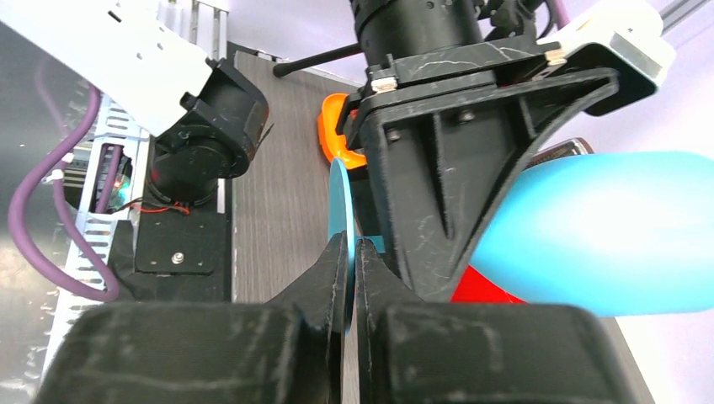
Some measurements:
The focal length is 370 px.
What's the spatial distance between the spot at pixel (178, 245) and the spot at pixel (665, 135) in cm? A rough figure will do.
About 83 cm.
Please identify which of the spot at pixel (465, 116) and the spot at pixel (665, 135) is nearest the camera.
The spot at pixel (465, 116).
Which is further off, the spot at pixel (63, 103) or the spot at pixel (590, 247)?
The spot at pixel (63, 103).
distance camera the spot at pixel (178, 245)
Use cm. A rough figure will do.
About 35 cm.
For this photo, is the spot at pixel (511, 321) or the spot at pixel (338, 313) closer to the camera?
The spot at pixel (511, 321).
